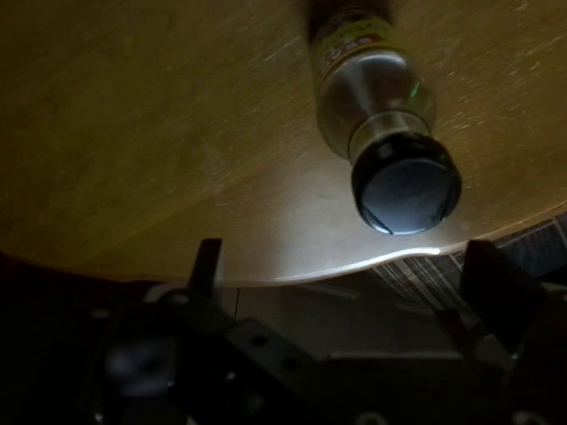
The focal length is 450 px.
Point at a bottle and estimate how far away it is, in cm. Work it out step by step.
Position in the image: (376, 108)
Edges: (328, 145), (432, 96)
Apparent size = √((432 - 328)² + (145 - 96)²) = 115 px
Real size ≈ 5.7 cm
Depth = focal length · real size / apparent size = 450 · 5.7 / 115 = 22.3 cm
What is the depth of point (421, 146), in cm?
17.2
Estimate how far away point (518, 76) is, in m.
0.338
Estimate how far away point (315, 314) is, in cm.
113.9
